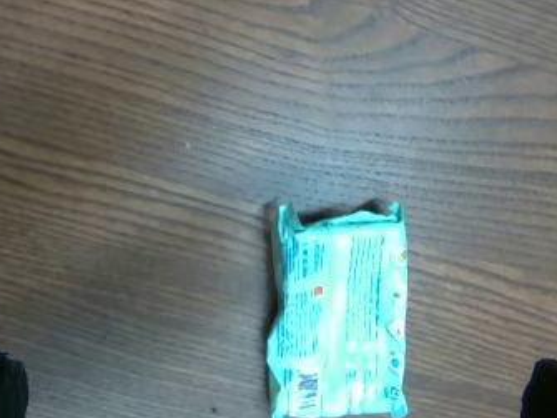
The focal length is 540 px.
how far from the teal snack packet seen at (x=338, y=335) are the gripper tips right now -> 198 millimetres
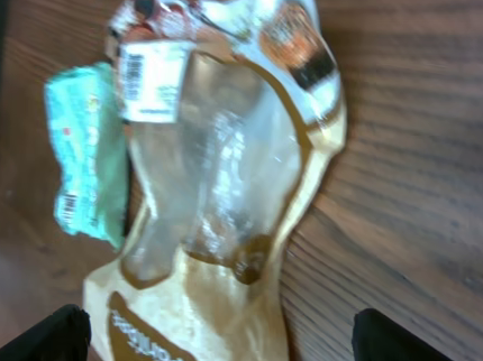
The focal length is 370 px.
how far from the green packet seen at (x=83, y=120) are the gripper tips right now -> 183 millimetres
